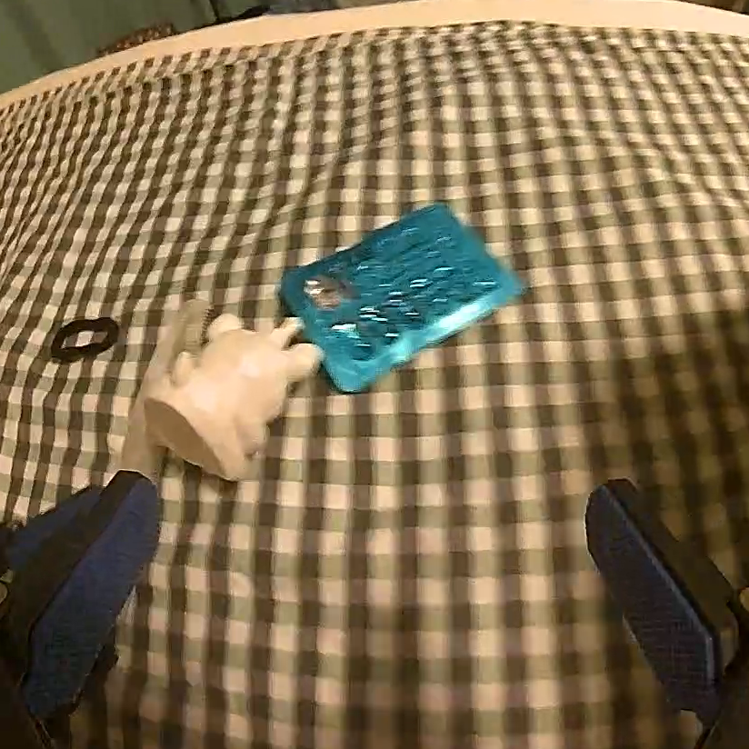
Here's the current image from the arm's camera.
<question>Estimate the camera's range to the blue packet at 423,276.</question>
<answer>0.261 m.</answer>
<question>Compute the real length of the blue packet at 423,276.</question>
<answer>0.097 m.</answer>
